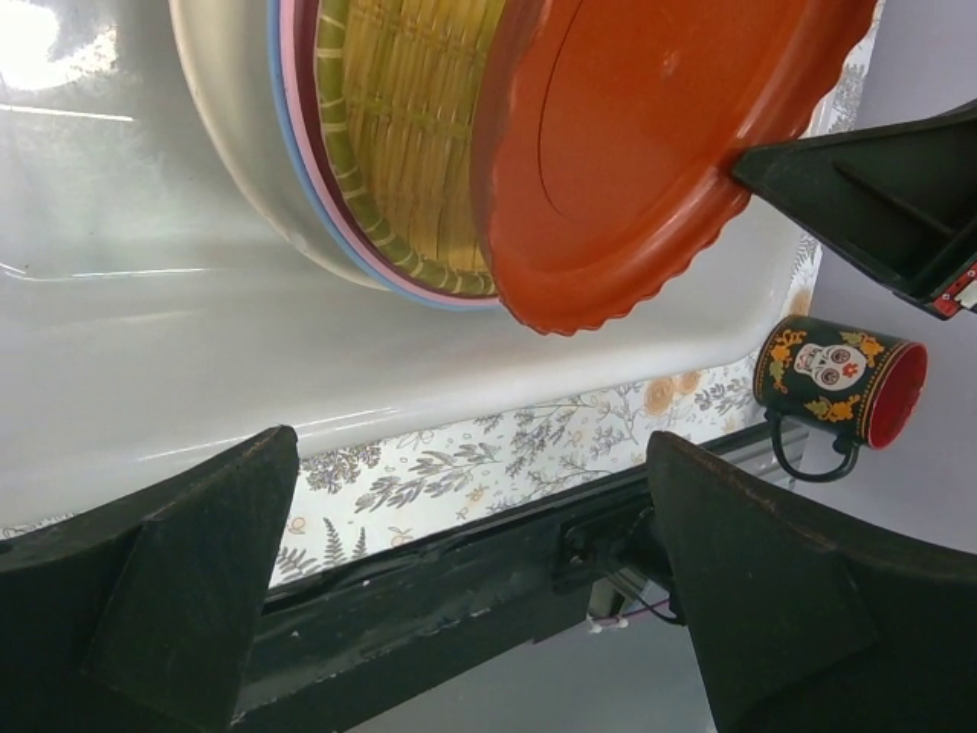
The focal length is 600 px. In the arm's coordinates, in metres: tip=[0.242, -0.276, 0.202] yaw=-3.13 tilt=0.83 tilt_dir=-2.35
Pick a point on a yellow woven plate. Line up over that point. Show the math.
Yellow woven plate: at (399, 61)
Spot straight below the gripper: (317, 355)
Offset right in the picture ≈ 0.031 m
Offset up in the picture ≈ 0.099 m
Picture right, in the arm's axes = (cos(yaw), sin(yaw)) = (cos(-3.13), sin(-3.13)) = (-1.000, -0.012)
Picture up, in the arm's axes = (-sin(yaw), cos(yaw)) = (0.012, -1.000)
Move = offset right × picture right + offset up × picture up = 0.031 × (-1.000, -0.012) + 0.099 × (0.012, -1.000) = (-0.030, -0.099) m
New position = tip + move = (0.242, -0.276) + (-0.030, -0.099) = (0.212, -0.375) m
Distance to move = √((-0.030)² + (-0.099)²) = 0.103 m
Already lined up (within 0.02 m)? 0.103 ≥ 0.02, so no
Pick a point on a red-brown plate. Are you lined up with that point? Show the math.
Red-brown plate: at (622, 106)
Spot straight below the gripper: (317, 355)
Offset right in the picture ≈ 0.073 m
Offset up in the picture ≈ 0.083 m
Picture right, in the arm's axes = (cos(yaw), sin(yaw)) = (cos(-3.13), sin(-3.13)) = (-1.000, -0.012)
Picture up, in the arm's axes = (-sin(yaw), cos(yaw)) = (0.012, -1.000)
Move = offset right × picture right + offset up × picture up = 0.073 × (-1.000, -0.012) + 0.083 × (0.012, -1.000) = (-0.072, -0.084) m
New position = tip + move = (0.242, -0.276) + (-0.072, -0.084) = (0.170, -0.360) m
Distance to move = √((-0.072)² + (-0.084)²) = 0.111 m
Lined up (within 0.02 m)? 0.111 ≥ 0.02, so no
